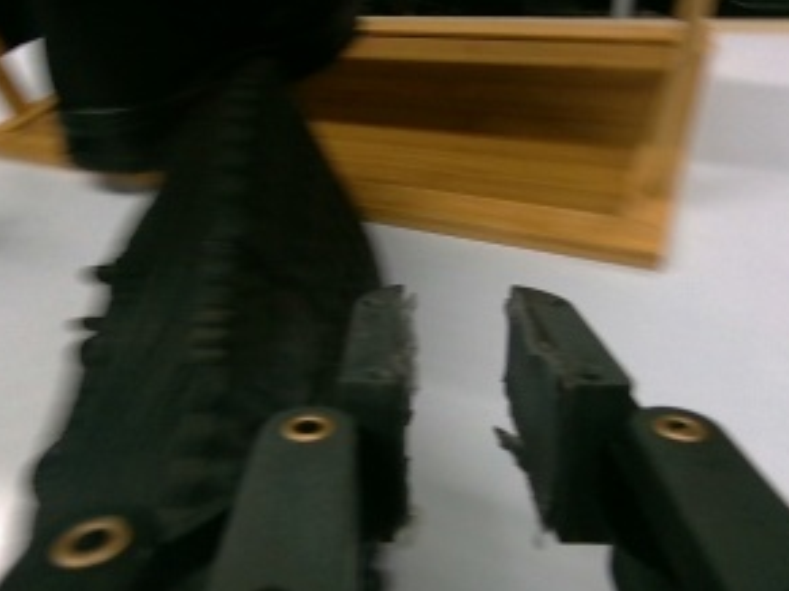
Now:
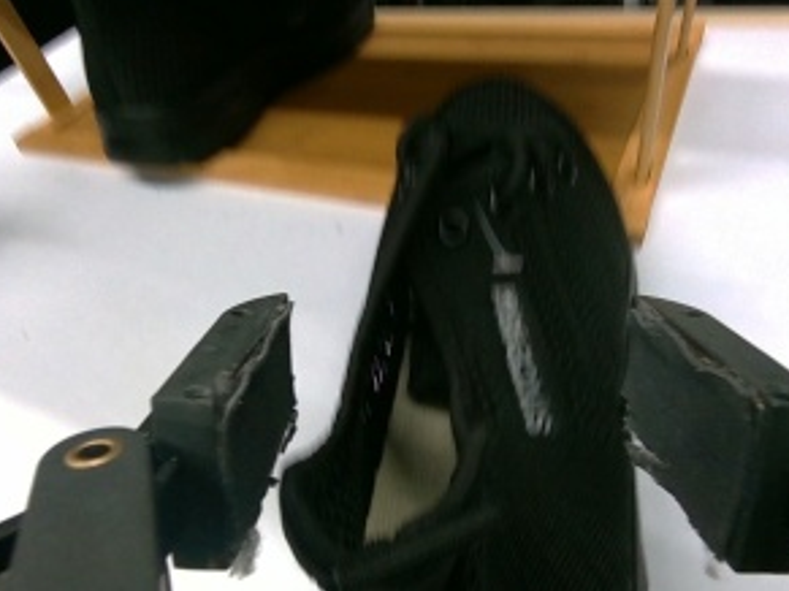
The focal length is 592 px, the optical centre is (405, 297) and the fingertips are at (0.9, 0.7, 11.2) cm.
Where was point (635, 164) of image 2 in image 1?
[643, 177]
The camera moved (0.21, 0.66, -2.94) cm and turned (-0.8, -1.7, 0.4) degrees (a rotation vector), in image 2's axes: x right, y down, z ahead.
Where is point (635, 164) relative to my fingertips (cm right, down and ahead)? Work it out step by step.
Same point in image 1: (643, 177)
Lens distortion: small
With the camera's turn undone = (643, 177) rotated by (0.8, 1.7, -0.4) degrees = (664, 165)
Disparity in x = 664 - 635 = 29 px
Pixels from centre = 664 - 405 = 259 px
Depth = (focal length · move right - pixels from centre · move ahead) / disparity = (592 · 0.21 - 259 · (-2.94)) / 29 = (124.32 - (-761.46)) / 29 = 885.78 / 29 = 30.5 cm
Right of the camera = (x - centre x) · depth / focal length = (635 - 405) · 30.5 / 592 = 11.8 cm
Down from the camera = (y - centre y) · depth / focal length = (164 - 297) · 30.5 / 592 = -6.9 cm
Offset = (right, down, depth) - fingertips = (11.8, -6.9, 30.5) - (0.9, 0.7, 11.2) = (10.9, -7.6, 19.3) cm
Would the fingertips close on that exact spot? no
